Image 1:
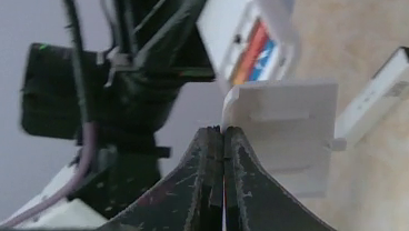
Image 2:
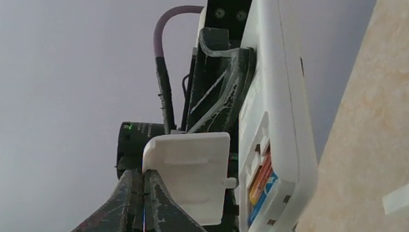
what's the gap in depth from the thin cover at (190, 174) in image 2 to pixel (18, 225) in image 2 My estimate is 0.581 meters.
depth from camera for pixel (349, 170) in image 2 0.619 meters.
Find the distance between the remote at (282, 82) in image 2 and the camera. The remote at (282, 82) in image 2 sits about 0.147 meters away.
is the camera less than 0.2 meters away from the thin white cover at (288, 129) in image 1 yes
